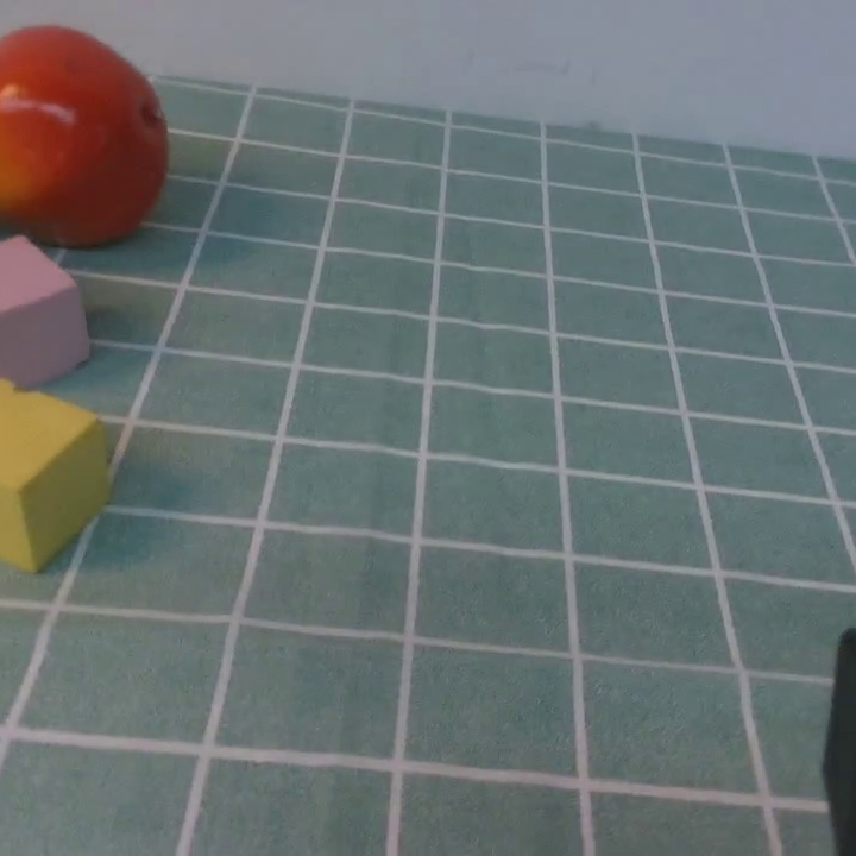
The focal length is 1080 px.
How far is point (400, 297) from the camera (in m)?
0.429
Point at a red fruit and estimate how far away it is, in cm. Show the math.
Position in the image: (55, 111)
Edge pixels: (2, 220), (115, 51)
Apparent span = sqrt((115 - 2)^2 + (220 - 51)^2) = 203 px
Actual span: about 7.3 cm
Depth = focal length * actual span / apparent span = 1080 * 7.3 / 203 = 38.8 cm
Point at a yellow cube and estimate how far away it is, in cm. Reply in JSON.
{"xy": [12, 473], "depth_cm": 28.5}
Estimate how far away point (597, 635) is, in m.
0.314
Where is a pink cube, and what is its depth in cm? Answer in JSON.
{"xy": [7, 301], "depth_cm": 34.0}
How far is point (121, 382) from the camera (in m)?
0.371
